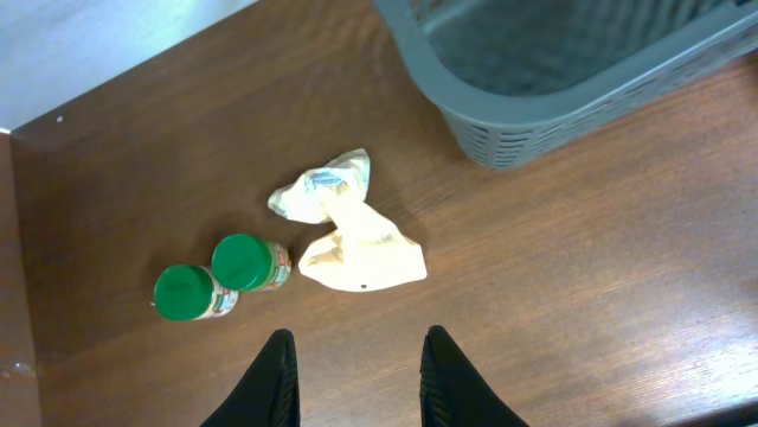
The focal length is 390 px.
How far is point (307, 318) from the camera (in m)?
0.50
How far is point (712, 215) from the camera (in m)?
0.42
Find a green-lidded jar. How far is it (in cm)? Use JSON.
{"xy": [251, 265], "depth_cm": 44.1}
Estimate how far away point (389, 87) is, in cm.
53.5
